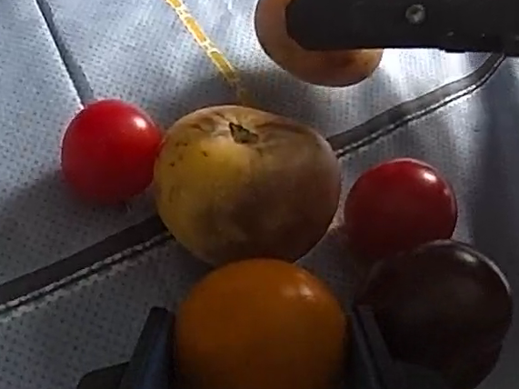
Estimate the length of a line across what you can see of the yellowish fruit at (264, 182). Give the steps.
Real span ≈ 4.6 cm
Endpoints: (155, 188), (340, 178)
Apparent span = √((340 - 155)² + (188 - 178)²) = 185 px
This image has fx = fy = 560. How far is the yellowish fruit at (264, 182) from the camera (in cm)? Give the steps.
Depth = focal length × real span / apparent span = 560 × 4.6 / 185 = 13.9 cm
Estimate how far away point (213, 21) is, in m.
0.210
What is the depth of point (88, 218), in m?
0.148
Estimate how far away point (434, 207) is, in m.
0.151
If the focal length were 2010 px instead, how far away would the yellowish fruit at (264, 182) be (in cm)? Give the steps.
Depth = focal length × real span / apparent span = 2010 × 4.6 / 185 = 50.0 cm
